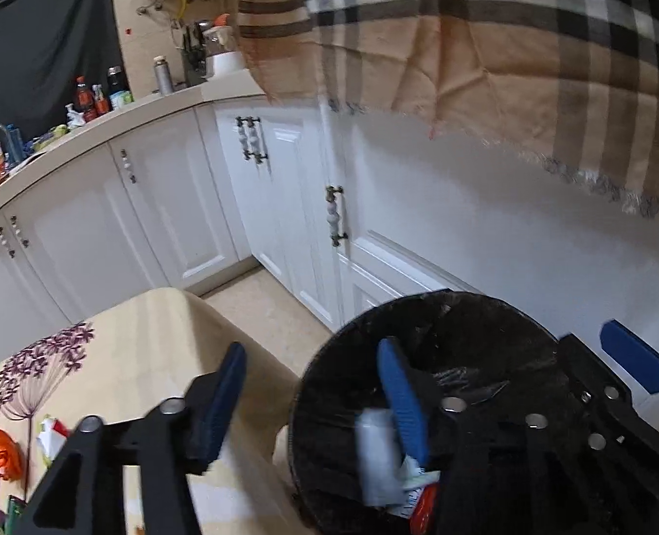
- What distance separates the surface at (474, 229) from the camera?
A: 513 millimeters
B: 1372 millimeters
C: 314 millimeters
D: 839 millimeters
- C
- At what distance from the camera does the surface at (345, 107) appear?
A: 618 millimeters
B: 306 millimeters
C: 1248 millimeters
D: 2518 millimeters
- B
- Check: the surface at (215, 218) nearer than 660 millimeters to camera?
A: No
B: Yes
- A
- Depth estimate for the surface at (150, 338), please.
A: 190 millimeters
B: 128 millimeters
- A
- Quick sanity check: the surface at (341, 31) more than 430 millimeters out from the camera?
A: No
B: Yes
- A
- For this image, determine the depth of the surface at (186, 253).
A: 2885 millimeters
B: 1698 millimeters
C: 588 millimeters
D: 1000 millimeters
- D
